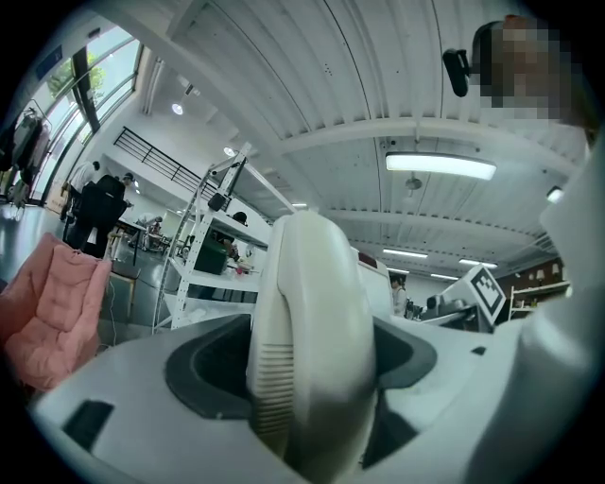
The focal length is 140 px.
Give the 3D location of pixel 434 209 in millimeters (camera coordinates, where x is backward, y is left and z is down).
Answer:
(-1969, -2302, -577)

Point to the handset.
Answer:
(312, 349)

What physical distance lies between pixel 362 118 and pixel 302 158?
1069 mm

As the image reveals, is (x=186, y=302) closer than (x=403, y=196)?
Yes

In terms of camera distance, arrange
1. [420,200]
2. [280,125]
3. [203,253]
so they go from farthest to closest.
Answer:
[420,200], [280,125], [203,253]

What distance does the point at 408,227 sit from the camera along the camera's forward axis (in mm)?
2800

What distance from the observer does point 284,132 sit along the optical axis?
1.603 metres

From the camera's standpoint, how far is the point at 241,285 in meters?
1.009

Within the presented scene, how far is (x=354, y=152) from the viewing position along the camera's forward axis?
5.301 ft

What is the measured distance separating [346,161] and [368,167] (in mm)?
323

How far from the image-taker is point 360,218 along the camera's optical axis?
293.0cm

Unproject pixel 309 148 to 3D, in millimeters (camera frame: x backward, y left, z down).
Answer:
(-1793, -73, -1313)

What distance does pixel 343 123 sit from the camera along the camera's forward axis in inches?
50.25

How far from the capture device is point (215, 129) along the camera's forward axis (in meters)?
4.681

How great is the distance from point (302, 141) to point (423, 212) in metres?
2.430

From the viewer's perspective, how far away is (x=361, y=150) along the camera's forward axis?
155.1 cm

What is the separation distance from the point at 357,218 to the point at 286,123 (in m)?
2.259

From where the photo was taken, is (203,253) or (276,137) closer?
(203,253)
